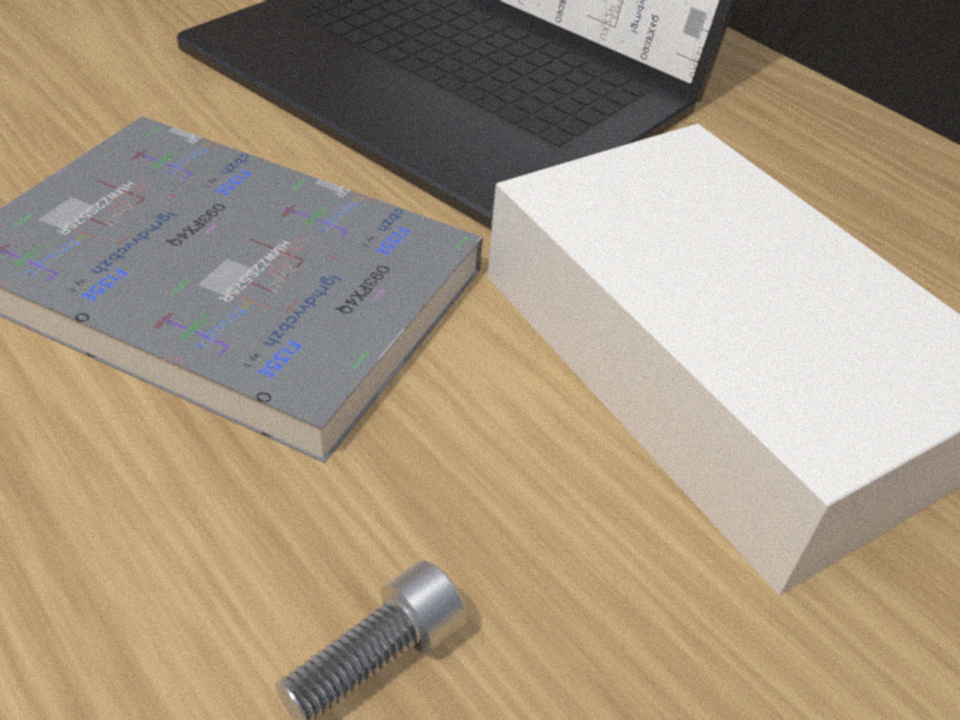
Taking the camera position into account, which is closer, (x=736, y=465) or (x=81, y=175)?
(x=736, y=465)

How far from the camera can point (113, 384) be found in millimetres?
457

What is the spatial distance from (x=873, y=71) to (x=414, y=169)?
1892 mm

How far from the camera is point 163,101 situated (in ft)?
2.11

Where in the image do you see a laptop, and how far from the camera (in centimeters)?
[472,79], 66.8 centimeters

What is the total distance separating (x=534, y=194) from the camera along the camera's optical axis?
0.48 m

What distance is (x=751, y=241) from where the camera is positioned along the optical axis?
0.47 metres

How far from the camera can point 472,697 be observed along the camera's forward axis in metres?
0.36

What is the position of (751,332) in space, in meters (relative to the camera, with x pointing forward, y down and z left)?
(0.417, -0.012, -0.121)

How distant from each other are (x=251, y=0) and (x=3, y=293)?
394 millimetres

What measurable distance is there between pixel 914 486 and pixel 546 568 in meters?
0.16

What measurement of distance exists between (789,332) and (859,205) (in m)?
0.24

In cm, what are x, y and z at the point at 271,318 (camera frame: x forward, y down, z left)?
(46.1, -2.0, 10.3)

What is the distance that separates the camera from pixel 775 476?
1.220ft

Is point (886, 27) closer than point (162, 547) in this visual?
No

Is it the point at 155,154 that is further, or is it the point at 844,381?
the point at 155,154

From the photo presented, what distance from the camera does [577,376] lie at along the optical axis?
0.48m

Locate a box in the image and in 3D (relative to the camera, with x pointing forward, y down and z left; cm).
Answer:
(739, 343), at (41.1, -0.7, -11.4)

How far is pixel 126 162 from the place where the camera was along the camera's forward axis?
54.7 centimetres
